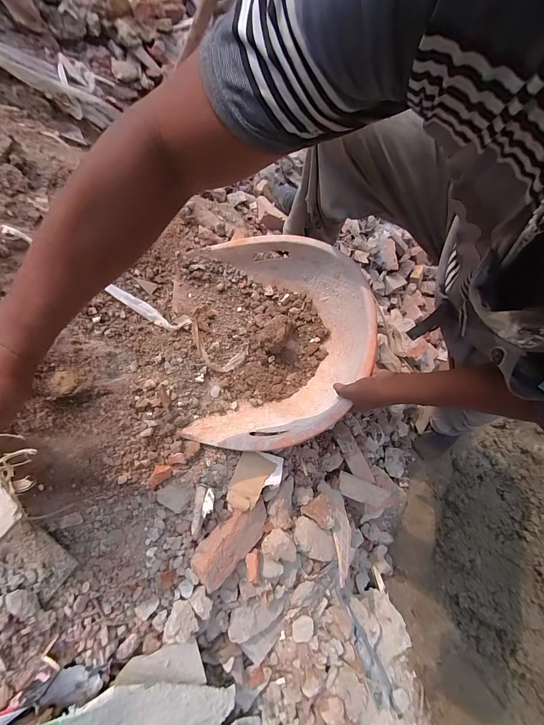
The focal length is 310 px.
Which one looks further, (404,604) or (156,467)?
(404,604)

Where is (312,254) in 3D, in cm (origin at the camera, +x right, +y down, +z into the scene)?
(8.8, -23.4, 66.9)

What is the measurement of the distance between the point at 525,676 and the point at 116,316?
1.641m

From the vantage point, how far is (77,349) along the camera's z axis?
0.544 m

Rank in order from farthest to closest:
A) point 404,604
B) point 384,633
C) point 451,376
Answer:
point 404,604 > point 384,633 > point 451,376

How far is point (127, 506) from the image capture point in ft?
1.698

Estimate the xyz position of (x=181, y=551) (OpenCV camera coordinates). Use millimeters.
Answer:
(-150, 313, 511)

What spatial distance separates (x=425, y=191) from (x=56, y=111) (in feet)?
3.173

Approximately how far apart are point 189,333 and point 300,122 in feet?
1.570

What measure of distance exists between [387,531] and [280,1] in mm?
1254

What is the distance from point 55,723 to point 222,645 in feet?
0.824

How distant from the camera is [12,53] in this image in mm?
741

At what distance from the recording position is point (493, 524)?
1.116 metres

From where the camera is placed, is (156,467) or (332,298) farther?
(332,298)

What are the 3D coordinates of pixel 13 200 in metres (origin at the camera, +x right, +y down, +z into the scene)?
(-0.435, -0.272, 0.520)

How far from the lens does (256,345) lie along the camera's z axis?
68.7 centimetres

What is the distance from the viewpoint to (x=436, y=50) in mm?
159

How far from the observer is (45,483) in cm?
46.1

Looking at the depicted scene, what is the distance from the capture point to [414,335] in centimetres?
60.8

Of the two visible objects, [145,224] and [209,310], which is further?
[209,310]

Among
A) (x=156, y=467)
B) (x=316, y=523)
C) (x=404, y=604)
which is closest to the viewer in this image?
(x=156, y=467)

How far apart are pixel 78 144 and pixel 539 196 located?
1109mm

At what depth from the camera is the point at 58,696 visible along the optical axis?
0.402 metres
